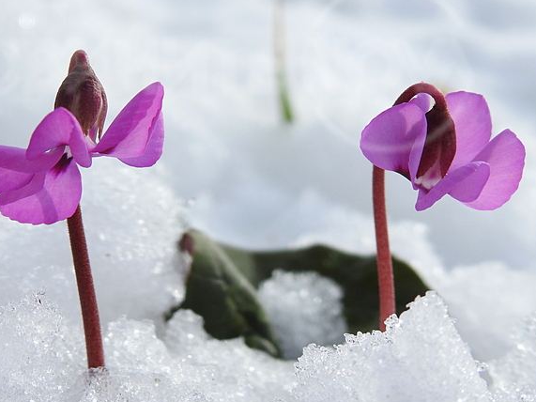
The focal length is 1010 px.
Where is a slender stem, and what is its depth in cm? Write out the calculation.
Pixel: (86, 291)
Opposite edges: (79, 205), (98, 366)
Apparent size = √((98 - 79)² + (366 - 205)²) = 162 px
Real size ≈ 1.7 cm
Depth = focal length · real size / apparent size = 1010 · 1.7 / 162 = 10.6 cm
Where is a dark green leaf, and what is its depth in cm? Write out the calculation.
Pixel: (247, 271)
Opposite edges: (187, 286), (427, 288)
Apparent size = √((427 - 187)² + (288 - 286)²) = 240 px
Real size ≈ 3.4 cm
Depth = focal length · real size / apparent size = 1010 · 3.4 / 240 = 14.3 cm
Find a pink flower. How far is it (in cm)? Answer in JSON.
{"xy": [61, 157], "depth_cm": 10.0}
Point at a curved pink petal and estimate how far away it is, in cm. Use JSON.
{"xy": [3, 165], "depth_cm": 9.7}
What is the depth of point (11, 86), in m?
0.190
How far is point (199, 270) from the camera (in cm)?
13.8
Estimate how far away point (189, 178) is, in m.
0.194
